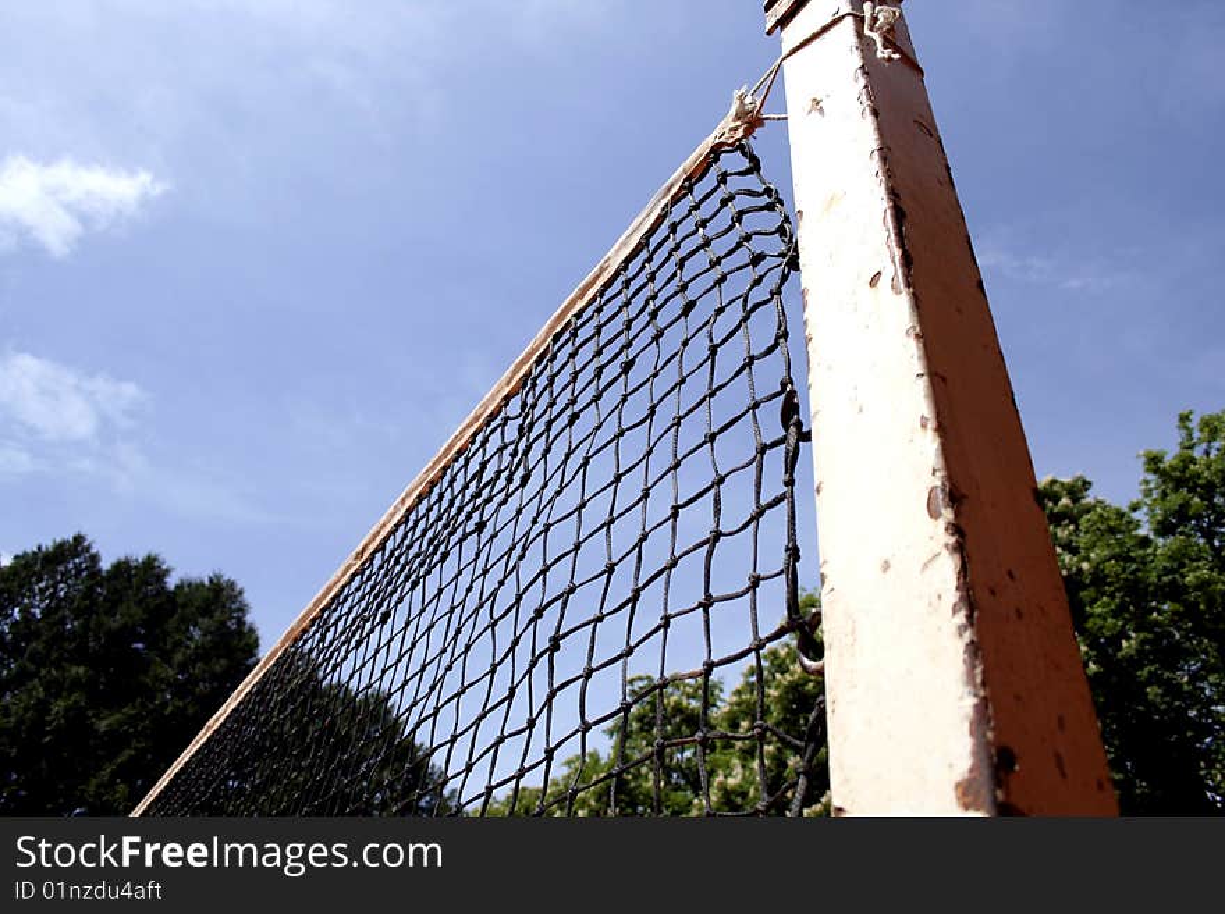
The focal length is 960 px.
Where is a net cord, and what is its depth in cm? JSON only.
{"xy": [492, 406], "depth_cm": 164.9}
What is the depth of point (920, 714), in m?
0.830
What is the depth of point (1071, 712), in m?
0.829
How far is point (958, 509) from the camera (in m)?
0.855
